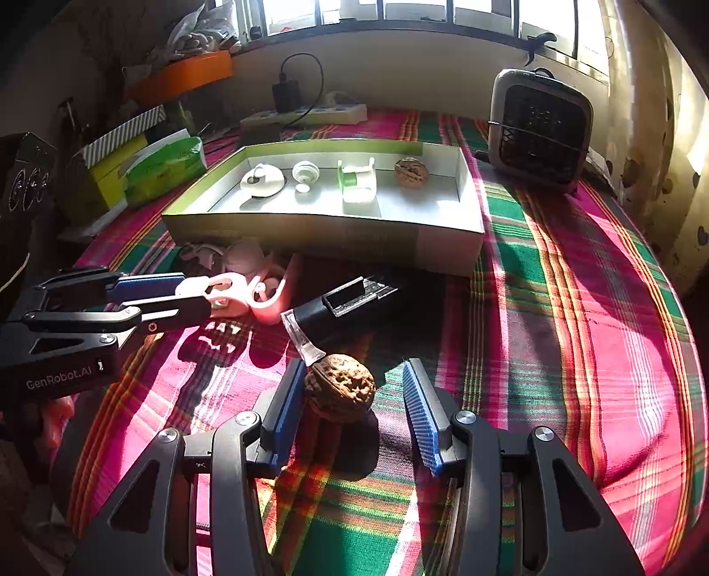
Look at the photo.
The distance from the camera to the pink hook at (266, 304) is 0.14 meters.
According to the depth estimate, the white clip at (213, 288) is 0.15 meters from the camera.
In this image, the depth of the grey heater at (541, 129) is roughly 0.19 meters.
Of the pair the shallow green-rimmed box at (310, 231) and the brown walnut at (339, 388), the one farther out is the shallow green-rimmed box.
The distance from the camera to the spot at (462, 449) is 0.07 meters.
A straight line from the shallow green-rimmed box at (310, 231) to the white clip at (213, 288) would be 0.07 meters long.
